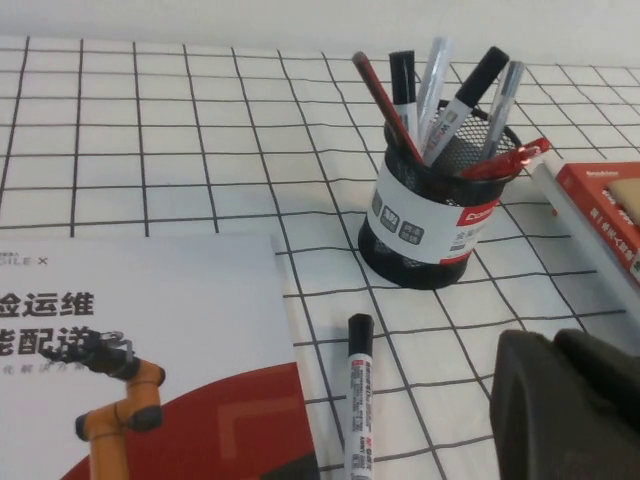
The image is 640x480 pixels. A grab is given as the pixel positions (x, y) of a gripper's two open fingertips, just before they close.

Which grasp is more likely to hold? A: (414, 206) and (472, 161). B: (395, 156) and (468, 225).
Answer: A

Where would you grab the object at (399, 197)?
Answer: [[460, 146], [535, 213]]

